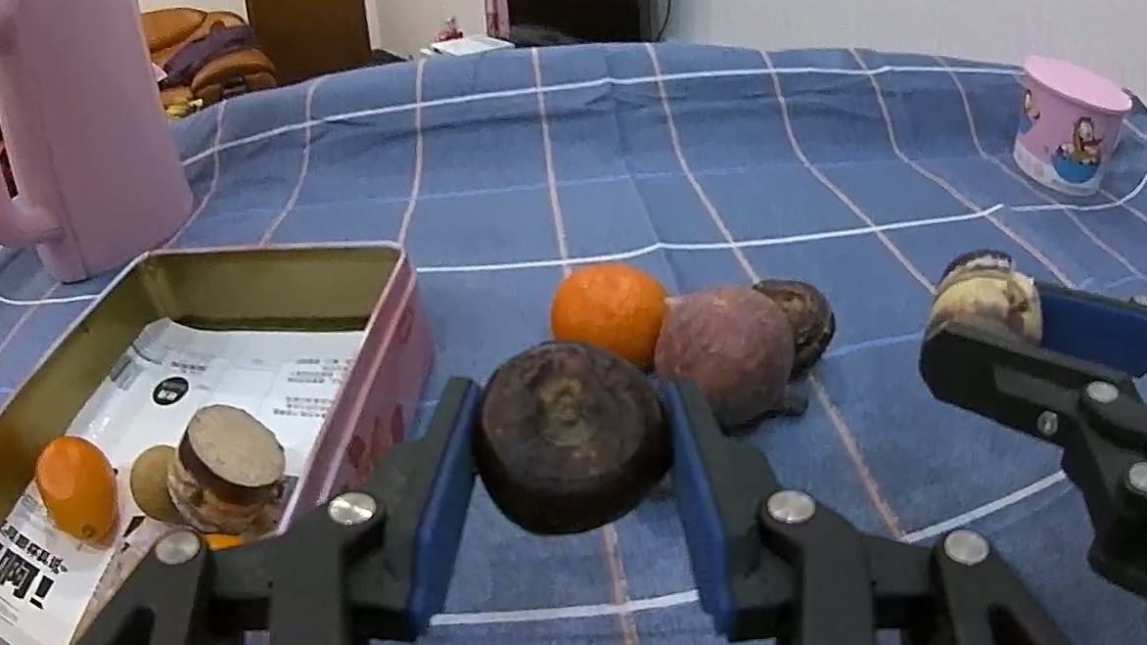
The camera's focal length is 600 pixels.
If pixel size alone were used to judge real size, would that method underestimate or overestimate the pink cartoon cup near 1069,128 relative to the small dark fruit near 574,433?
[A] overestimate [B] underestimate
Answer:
B
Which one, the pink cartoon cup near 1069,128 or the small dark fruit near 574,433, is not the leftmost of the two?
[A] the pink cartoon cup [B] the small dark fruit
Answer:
A
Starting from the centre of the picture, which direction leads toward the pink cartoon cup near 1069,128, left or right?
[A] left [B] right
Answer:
B
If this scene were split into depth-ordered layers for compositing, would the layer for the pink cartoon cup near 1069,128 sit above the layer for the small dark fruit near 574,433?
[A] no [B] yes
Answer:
A
